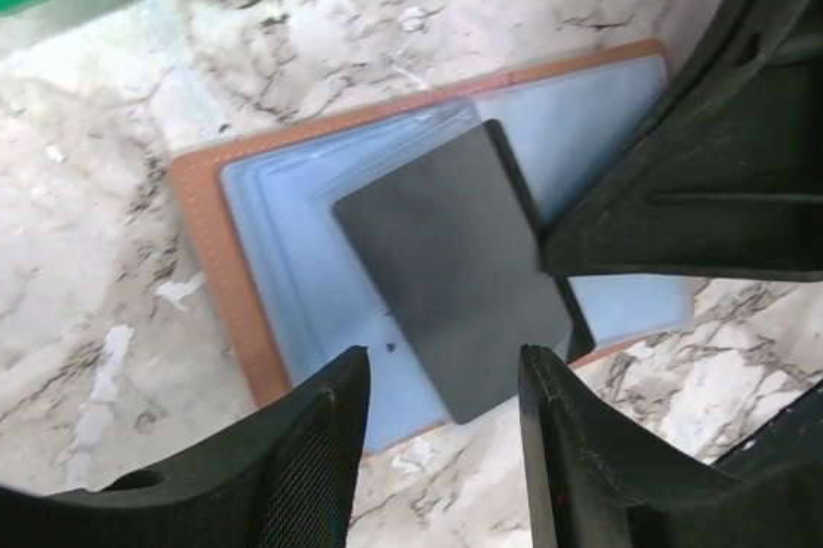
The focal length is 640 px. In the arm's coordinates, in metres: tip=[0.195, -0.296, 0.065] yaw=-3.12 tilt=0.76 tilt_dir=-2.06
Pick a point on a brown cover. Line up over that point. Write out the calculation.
Brown cover: at (196, 168)
Where the gripper would land: (381, 307)
Error right in the image ≈ -0.047 m
Error up in the image ≈ 0.042 m
Image right, in the arm's axes = (cos(yaw), sin(yaw)) = (cos(-3.12), sin(-3.12)) = (-1.000, -0.022)
Image up, in the arm's axes = (-sin(yaw), cos(yaw)) = (0.022, -1.000)
Move = error right · image right + error up · image up = -0.047 · (-1.000, -0.022) + 0.042 · (0.022, -1.000) = (0.048, -0.041) m
Goal = tip + move = (0.195, -0.296) + (0.048, -0.041) = (0.243, -0.337) m
Distance to move = √(0.048² + (-0.041)²) = 0.063 m
Lined up to begin with (within 0.02 m)? 0.063 ≥ 0.02, so no
